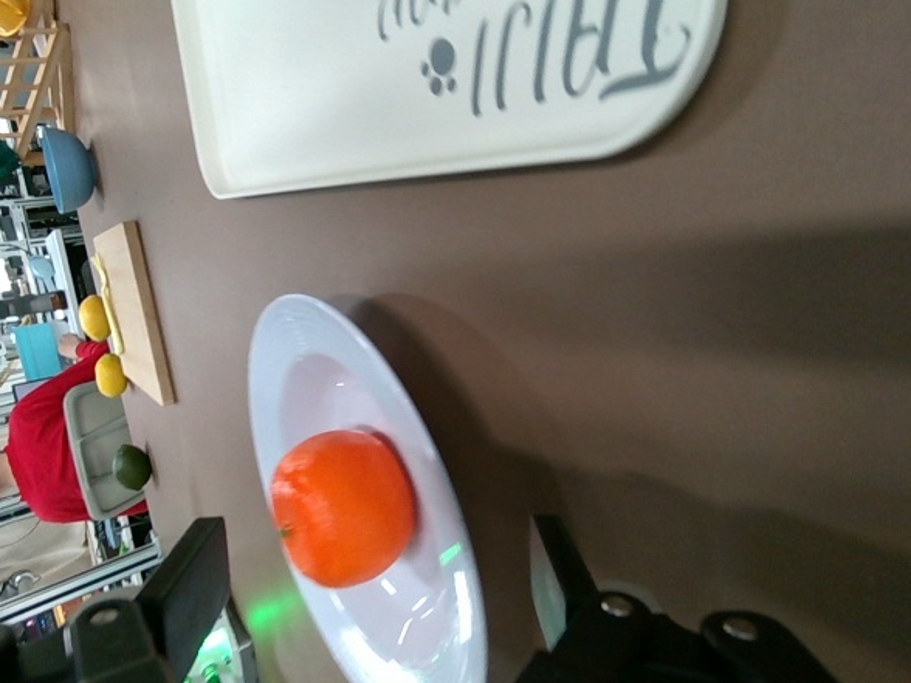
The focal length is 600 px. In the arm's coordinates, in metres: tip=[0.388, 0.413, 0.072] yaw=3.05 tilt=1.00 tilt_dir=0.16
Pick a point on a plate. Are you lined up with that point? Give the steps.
Plate: pixel (409, 624)
Spot straight below the gripper: (569, 447)
Offset right in the image ≈ -0.078 m
Offset up in the image ≈ -0.135 m
Image right, in the arm's axes = (cos(yaw), sin(yaw)) = (cos(3.05), sin(3.05)) = (-0.996, 0.091)
Image up, in the arm's axes = (-sin(yaw), cos(yaw)) = (-0.091, -0.996)
Move = offset right × image right + offset up × image up = -0.078 × (-0.996, 0.091) + (-0.135) × (-0.091, -0.996) = (0.090, 0.127) m
Target = tip + move = (0.388, 0.413) + (0.090, 0.127) = (0.478, 0.540) m
Distance to move = √(0.090² + 0.127²) = 0.156 m
Lined up (within 0.02 m)? 0.156 ≥ 0.02, so no
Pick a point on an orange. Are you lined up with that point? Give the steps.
Orange: pixel (341, 488)
Spot straight below the gripper: (569, 447)
Offset right in the image ≈ -0.091 m
Offset up in the image ≈ -0.051 m
Image right, in the arm's axes = (cos(yaw), sin(yaw)) = (cos(3.05), sin(3.05)) = (-0.996, 0.091)
Image up, in the arm's axes = (-sin(yaw), cos(yaw)) = (-0.091, -0.996)
Move = offset right × image right + offset up × image up = -0.091 × (-0.996, 0.091) + (-0.051) × (-0.091, -0.996) = (0.095, 0.043) m
Target = tip + move = (0.388, 0.413) + (0.095, 0.043) = (0.483, 0.456) m
Distance to move = √(0.095² + 0.043²) = 0.104 m
Lined up (within 0.02 m)? 0.104 ≥ 0.02, so no
